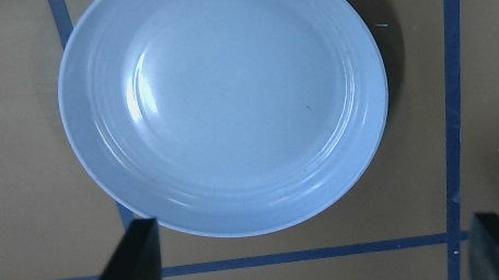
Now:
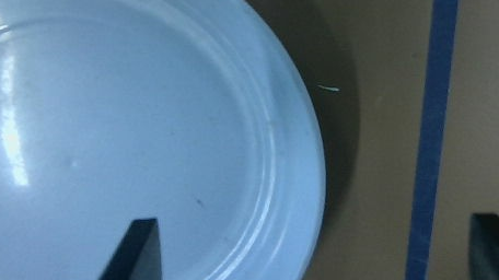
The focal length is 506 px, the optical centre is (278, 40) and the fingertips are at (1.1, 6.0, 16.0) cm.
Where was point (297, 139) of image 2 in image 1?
[366, 60]
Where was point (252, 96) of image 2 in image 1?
[333, 37]
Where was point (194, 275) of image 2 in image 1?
[310, 152]
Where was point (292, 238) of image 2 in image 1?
[370, 121]
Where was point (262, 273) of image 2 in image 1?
[353, 145]
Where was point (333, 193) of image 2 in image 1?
[392, 90]
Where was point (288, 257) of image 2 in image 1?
[369, 133]
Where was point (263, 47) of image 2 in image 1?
[337, 7]
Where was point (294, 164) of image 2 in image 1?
[366, 75]
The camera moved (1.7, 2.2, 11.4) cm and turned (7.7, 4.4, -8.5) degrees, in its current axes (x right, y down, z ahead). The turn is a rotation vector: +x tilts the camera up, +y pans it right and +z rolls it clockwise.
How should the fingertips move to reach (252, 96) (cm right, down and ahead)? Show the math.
Match in image 1: (333, 37)
Lens distortion: small
With the camera's turn undone = (333, 37) rotated by (-7.7, -4.4, 8.5) degrees = (289, 110)
Shift in x = 289 - 252 = 37 px
Pixels from centre = 289 - 278 = 11 px
Depth = (focal length * move right - pixels from centre * move ahead) / shift = (506 * 1.7 - 11 * 11.4) / 37 = (860.2 - 125.4) / 37 = 734.8 / 37 = 19.9 cm
Right of the camera = (x - centre x) * depth / focal length = (252 - 278) * 19.9 / 506 = -1.0 cm
Down from the camera = (y - centre y) * depth / focal length = (96 - 40) * 19.9 / 506 = 2.2 cm
From the fingertips = (right, down, depth) - fingertips = (-1.0, 2.2, 19.9) - (1.1, 6.0, 16.0) = (-2.1, -3.8, 3.9) cm
Would closing now pinch that exact spot? no
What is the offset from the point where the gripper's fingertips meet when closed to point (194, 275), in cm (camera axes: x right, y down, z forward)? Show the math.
Match in image 1: (310, 152)
Lens distortion: small
With the camera's turn undone = (310, 152) rotated by (-7.7, -4.4, 8.5) degrees = (249, 226)
Shift in x = 249 - 194 = 55 px
Pixels from centre = 249 - 278 = -29 px
Depth = (focal length * move right - pixels from centre * move ahead) / shift = (506 * 1.7 - (-29) * 11.4) / 55 = (860.2 - (-330.6)) / 55 = 1190.8 / 55 = 21.7 cm
Right of the camera = (x - centre x) * depth / focal length = (194 - 278) * 21.7 / 506 = -3.6 cm
Down from the camera = (y - centre y) * depth / focal length = (275 - 40) * 21.7 / 506 = 10.1 cm
From the fingertips = (right, down, depth) - fingertips = (-3.6, 10.1, 21.7) - (1.1, 6.0, 16.0) = (-4.7, 4.1, 5.7) cm
Would closing now pinch that exact spot? no
